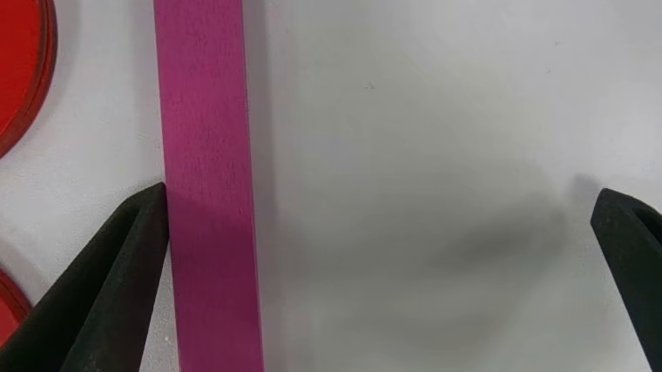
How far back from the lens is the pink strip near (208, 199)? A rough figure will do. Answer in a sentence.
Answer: I'd say 11 centimetres.
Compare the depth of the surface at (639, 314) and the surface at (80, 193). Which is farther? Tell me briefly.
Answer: The surface at (80, 193), by depth.
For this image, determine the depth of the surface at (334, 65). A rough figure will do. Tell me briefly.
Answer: Estimated at 13 centimetres.
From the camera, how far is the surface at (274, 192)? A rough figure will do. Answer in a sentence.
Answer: It's 13 centimetres away.
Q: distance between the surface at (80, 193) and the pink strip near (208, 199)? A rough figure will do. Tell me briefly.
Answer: Somewhere around 3 centimetres.
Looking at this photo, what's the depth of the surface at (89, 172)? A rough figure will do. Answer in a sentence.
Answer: It's roughly 13 centimetres from the lens.
